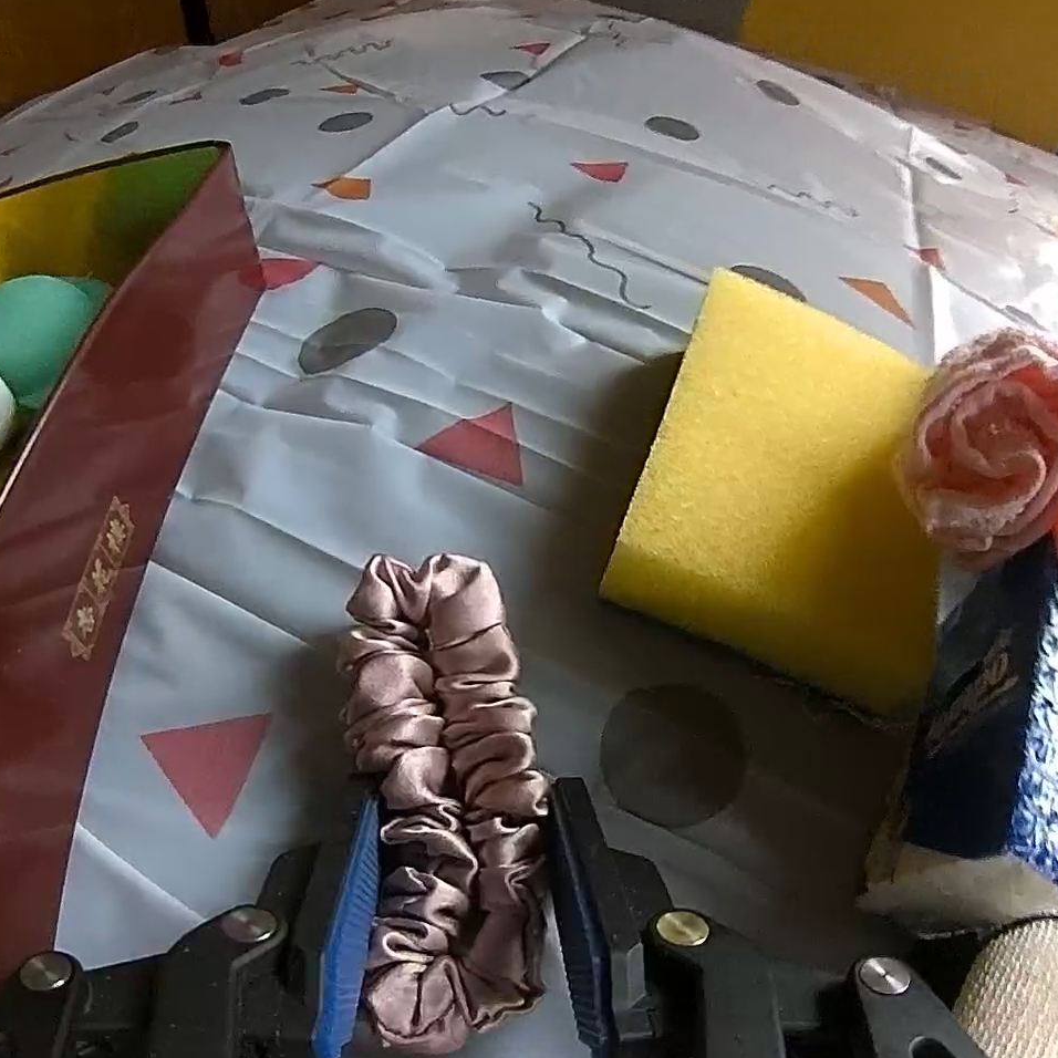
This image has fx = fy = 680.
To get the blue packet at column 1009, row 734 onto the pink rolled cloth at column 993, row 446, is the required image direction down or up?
up
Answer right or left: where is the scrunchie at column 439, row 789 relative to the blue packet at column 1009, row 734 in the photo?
left
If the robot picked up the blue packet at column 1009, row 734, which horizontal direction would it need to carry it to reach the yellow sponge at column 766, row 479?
left
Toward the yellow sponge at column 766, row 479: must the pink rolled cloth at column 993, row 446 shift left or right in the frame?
left
